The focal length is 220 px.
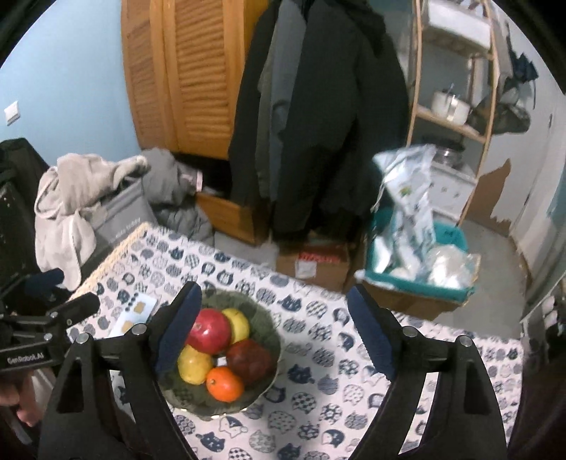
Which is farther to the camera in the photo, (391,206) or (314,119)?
(391,206)

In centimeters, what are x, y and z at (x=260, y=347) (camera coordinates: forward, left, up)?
(29.3, 2.0, -17.7)

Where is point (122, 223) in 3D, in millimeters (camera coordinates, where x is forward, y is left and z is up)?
(532, 443, 17)

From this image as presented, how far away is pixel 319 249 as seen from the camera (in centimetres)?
84.3

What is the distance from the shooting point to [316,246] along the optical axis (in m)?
0.86

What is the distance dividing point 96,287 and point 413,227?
83.0cm

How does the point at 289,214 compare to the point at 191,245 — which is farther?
the point at 289,214

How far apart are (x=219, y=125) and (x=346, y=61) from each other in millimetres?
478

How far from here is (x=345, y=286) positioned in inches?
29.61

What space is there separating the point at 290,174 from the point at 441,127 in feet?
2.43

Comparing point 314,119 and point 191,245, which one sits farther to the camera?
point 191,245

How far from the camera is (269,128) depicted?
0.53 m

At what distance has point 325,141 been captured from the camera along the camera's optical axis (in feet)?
1.55

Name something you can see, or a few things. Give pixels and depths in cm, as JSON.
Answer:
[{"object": "red apple", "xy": [209, 331], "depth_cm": 27.3}, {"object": "teal bin", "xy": [417, 272], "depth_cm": 49.3}]

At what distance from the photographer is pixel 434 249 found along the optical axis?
0.47 meters

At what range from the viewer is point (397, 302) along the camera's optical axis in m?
0.51

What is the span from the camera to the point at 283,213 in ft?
2.01

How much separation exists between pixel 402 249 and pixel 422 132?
57.6 centimetres
